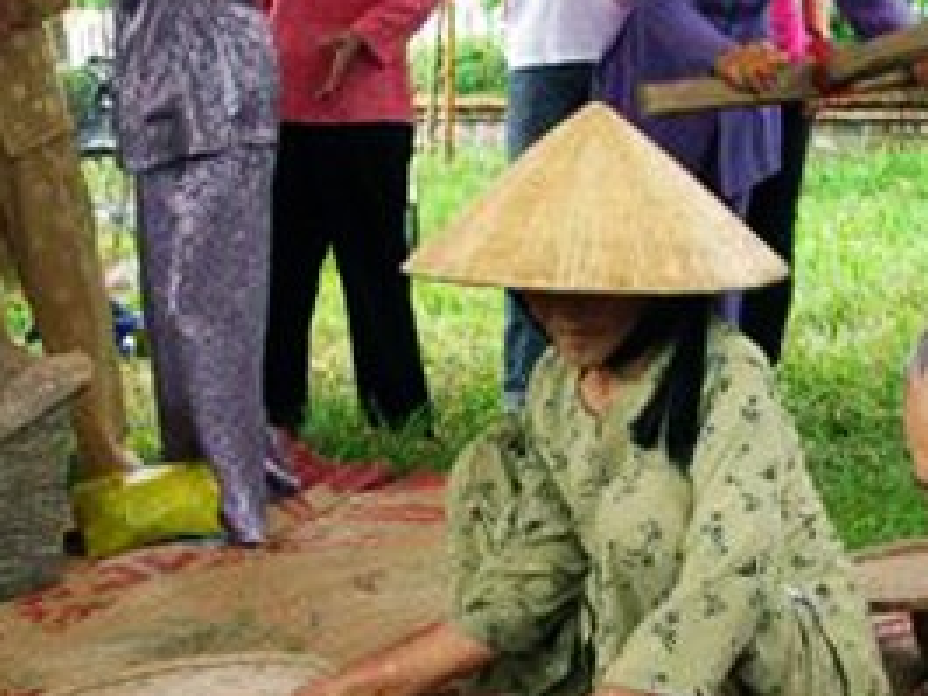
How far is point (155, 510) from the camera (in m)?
4.87
